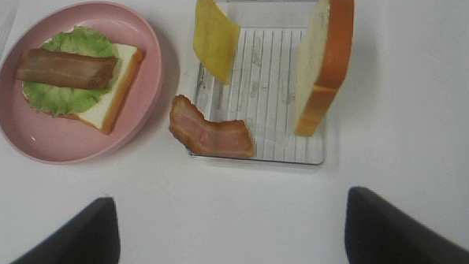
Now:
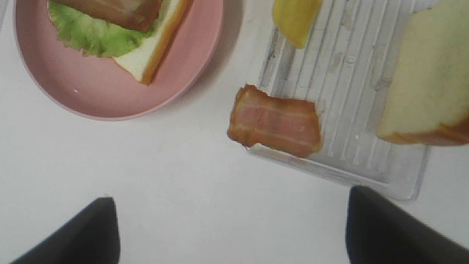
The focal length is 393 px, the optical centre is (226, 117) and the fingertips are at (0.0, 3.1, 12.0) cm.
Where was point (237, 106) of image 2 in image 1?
[174, 110]
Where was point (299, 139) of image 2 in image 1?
[236, 150]
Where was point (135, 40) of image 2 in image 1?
[95, 97]
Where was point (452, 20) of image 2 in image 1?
[311, 27]
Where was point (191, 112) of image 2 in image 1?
[145, 149]
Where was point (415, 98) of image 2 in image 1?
[303, 85]
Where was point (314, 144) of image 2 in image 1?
[248, 150]
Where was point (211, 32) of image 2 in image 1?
[155, 82]
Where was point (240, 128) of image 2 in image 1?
[180, 129]
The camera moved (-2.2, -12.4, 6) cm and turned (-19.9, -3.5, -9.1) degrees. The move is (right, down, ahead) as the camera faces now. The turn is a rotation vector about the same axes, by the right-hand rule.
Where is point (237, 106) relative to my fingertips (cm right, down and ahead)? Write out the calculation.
In image 1: (174, 110)
Lens distortion: small
Corrected for the turn = (174, 110) rotated by (19.9, 3.5, 9.1) degrees = (209, -39)
Parallax in y = -39 − 106 = -145 px
Pixels from centre = -39 − 117 = -156 px
Depth = (focal length × move down − pixels from centre × move ahead) ÷ parallax = (393 × (-12.4) − (-156) × 6) ÷ (-145) = (-4873.2 − (-936)) ÷ (-145) = -3937.2 ÷ (-145) = 27.2 cm
Right of the camera = (x − centre x) × depth ÷ focal length = (237 − 226) × 27.2 ÷ 393 = 0.8 cm
Down from the camera = (y − centre y) × depth ÷ focal length = (106 − 117) × 27.2 ÷ 393 = -0.8 cm
From the fingertips = (right, down, depth) − fingertips = (0.8, -0.8, 27.2) − (0.0, 3.1, 12.0) = (0.8, -3.9, 15.2) cm
Would closing now pinch that exact spot? no
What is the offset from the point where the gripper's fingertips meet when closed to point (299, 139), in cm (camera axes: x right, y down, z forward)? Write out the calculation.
In image 1: (236, 150)
Lens distortion: small
Corrected for the turn = (236, 150) rotated by (19.9, 3.5, 9.1) degrees = (267, 15)
Parallax in y = 15 − 139 = -124 px
Pixels from centre = 15 − 117 = -102 px
Depth = (focal length × move down − pixels from centre × move ahead) ÷ parallax = (393 × (-12.4) − (-102) × 6) ÷ (-124) = (-4873.2 − (-612)) ÷ (-124) = -4261.2 ÷ (-124) = 34.4 cm
Right of the camera = (x − centre x) × depth ÷ focal length = (299 − 226) × 34.4 ÷ 393 = 6.4 cm
Down from the camera = (y − centre y) × depth ÷ focal length = (139 − 117) × 34.4 ÷ 393 = 1.9 cm
From the fingertips = (right, down, depth) − fingertips = (6.4, 1.9, 34.4) − (0.0, 3.1, 12.0) = (6.4, -1.2, 22.4) cm
Would closing now pinch that exact spot? no
